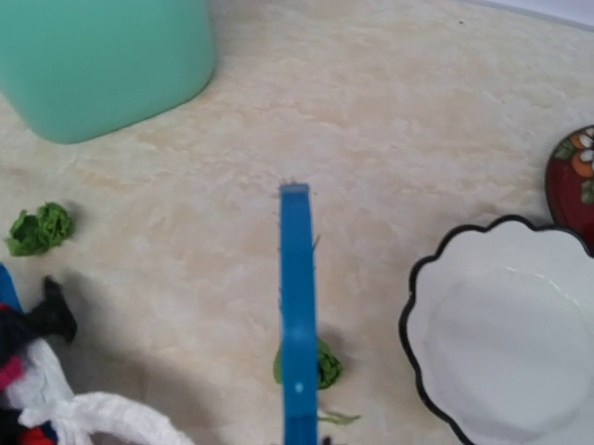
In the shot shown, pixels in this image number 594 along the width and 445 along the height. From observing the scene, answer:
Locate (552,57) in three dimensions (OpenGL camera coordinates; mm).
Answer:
(248, 157, -404)

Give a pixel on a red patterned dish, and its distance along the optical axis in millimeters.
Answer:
(571,181), 315 millimeters

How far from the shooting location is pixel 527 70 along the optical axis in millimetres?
396

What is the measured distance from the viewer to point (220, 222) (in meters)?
0.33

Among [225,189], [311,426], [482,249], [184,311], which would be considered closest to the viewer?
[311,426]

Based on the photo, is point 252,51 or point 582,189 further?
point 252,51

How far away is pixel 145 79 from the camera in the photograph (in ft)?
1.17

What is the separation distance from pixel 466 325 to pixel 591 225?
12.4cm

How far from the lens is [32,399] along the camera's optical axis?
0.23 meters

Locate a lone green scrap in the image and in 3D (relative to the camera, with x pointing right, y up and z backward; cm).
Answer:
(325, 364), at (1.8, -7.8, -25.5)

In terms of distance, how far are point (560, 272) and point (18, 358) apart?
1.062 feet

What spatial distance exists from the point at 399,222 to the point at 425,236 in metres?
0.02

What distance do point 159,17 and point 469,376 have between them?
1.033 ft

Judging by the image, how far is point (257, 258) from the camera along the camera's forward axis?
1.037 feet

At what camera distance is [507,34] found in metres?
0.42

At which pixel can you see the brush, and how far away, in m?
(297,307), 0.105 m

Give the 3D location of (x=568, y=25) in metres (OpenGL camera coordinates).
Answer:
(0.289, 0.207, -0.432)

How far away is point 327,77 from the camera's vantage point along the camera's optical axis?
40.6 centimetres

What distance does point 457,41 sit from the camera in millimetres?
423

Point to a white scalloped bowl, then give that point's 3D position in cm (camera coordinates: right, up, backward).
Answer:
(501, 344), at (12.4, -7.2, -26.1)

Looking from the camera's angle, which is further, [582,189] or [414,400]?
[582,189]
